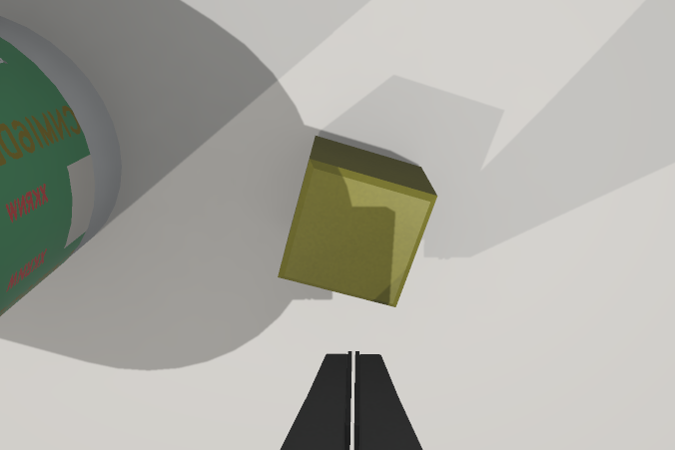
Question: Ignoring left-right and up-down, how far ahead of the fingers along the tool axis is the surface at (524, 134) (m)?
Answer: 0.031 metres.

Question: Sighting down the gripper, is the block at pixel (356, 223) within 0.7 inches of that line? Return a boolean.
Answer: False

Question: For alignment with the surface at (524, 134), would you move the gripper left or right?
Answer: Right.

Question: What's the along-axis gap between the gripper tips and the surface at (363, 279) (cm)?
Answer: 0.5 centimetres.

